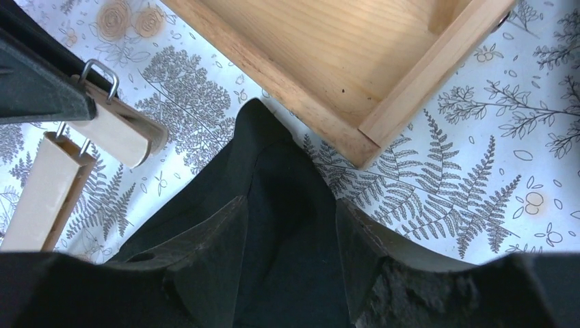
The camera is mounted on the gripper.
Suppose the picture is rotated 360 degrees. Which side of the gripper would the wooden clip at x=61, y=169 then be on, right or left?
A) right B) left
B
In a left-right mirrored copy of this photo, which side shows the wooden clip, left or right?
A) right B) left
A
